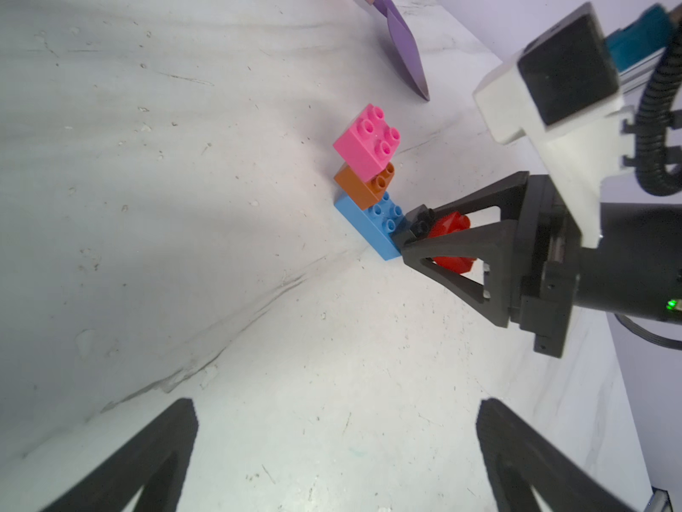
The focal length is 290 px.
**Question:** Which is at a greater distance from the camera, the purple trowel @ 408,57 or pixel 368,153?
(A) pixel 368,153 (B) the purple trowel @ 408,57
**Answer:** B

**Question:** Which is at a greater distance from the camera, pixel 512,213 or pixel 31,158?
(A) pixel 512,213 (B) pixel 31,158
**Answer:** A

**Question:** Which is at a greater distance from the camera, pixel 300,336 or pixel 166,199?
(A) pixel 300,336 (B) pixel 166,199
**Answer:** A

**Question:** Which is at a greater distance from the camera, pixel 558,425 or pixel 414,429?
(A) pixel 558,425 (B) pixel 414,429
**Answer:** A

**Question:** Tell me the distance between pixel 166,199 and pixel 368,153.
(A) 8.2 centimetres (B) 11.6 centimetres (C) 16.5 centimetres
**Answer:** B

